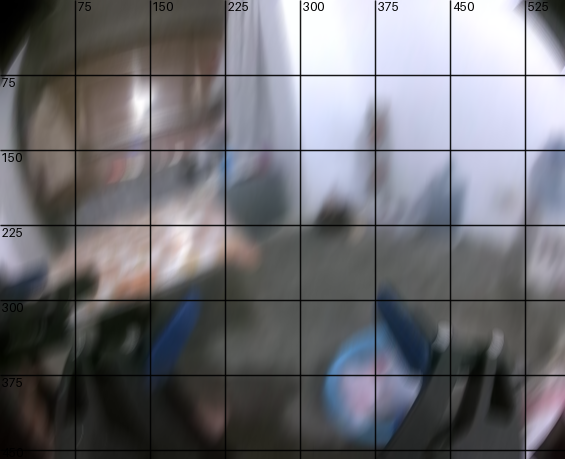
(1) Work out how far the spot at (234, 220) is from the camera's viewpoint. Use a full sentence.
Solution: The depth of the spot at (234, 220) is 119.6 cm.
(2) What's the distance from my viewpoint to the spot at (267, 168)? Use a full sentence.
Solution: Along the camera's viewing axis, the spot at (267, 168) is 135.5 cm out.
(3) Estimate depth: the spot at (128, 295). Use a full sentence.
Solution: The camera is separated from the spot at (128, 295) by 22.2 cm.
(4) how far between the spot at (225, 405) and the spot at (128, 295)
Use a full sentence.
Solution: The vector from the spot at (225, 405) to the spot at (128, 295) has a length of 41.1 cm.
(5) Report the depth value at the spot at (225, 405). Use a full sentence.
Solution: The image puts the spot at (225, 405) at a depth of 41.1 cm.
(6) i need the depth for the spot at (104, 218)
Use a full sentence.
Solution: From the look of it, the spot at (104, 218) is 175.6 cm from the camera.
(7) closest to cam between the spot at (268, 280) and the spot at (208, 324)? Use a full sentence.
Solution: Between the spot at (268, 280) and the spot at (208, 324), the one more in the foreground is the spot at (208, 324).
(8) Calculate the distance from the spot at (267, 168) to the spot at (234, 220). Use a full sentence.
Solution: The distance from the spot at (267, 168) to the spot at (234, 220) is 41.8 cm.
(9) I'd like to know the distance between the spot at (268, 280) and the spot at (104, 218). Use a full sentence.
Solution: The Euclidean distance from the spot at (268, 280) to the spot at (104, 218) measures 217.3 cm.
